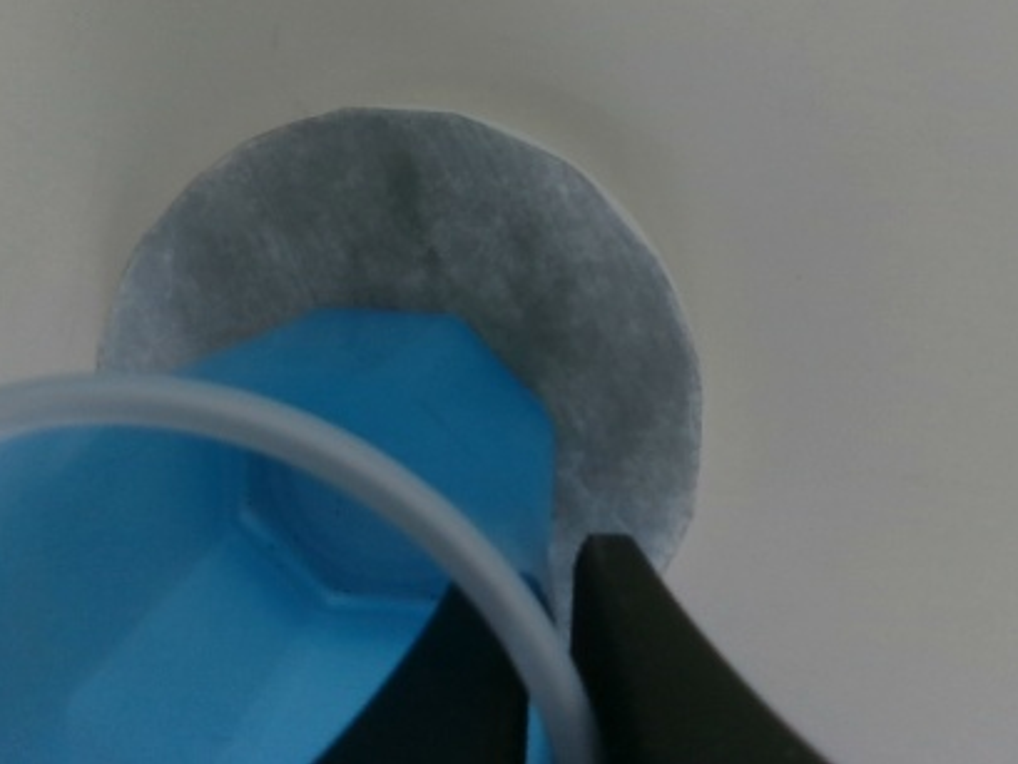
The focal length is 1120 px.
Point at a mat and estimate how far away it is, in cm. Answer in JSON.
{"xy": [419, 222], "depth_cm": 15.2}
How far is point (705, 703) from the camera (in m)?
0.084
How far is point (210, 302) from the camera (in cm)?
15.9
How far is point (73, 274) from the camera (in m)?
0.168
